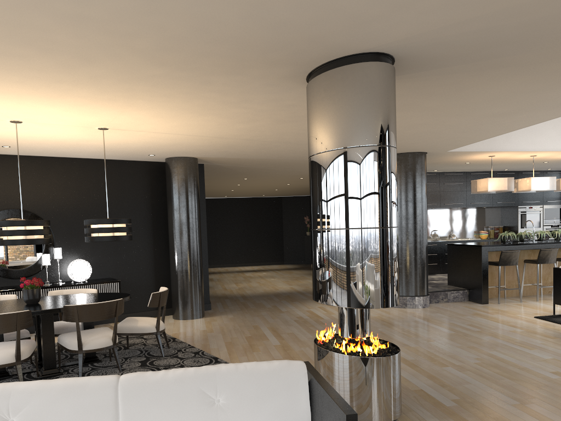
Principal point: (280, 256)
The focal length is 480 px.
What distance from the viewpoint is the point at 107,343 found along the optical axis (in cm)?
511

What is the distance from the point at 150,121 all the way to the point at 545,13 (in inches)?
155

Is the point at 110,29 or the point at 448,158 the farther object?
the point at 448,158

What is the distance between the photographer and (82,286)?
7.30 metres

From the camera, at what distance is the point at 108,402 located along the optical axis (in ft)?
7.70

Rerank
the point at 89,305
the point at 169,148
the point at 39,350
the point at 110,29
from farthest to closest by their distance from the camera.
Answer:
1. the point at 169,148
2. the point at 39,350
3. the point at 89,305
4. the point at 110,29

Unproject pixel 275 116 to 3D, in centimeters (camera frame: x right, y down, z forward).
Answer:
(-6, -155, 534)

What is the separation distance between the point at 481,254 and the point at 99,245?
664 centimetres

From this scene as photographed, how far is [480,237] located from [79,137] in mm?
10288

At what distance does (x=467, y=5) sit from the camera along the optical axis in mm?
2746

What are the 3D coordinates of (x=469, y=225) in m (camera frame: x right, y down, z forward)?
(5.00, -0.83, 12.77)

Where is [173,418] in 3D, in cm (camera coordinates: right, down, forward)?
(-53, 80, 239)

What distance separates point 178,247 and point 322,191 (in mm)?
4820

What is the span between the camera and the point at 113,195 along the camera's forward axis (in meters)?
8.10

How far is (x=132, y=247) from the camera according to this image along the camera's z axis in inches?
326

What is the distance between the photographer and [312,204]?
3958 millimetres

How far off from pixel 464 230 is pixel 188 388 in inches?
461

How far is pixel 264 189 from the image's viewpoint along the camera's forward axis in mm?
15686

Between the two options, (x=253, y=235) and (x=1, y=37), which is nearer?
(x=1, y=37)

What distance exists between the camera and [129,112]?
4953mm

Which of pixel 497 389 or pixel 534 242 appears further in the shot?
pixel 534 242

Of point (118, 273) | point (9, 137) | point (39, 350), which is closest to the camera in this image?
point (39, 350)

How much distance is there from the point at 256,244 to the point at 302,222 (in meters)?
2.04
